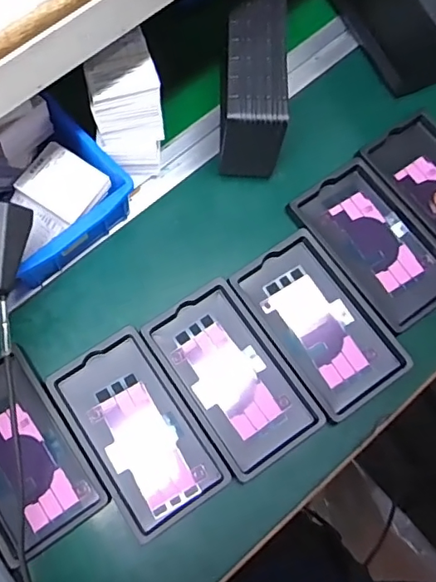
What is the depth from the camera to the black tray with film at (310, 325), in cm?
47.1
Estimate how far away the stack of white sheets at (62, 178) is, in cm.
46.7
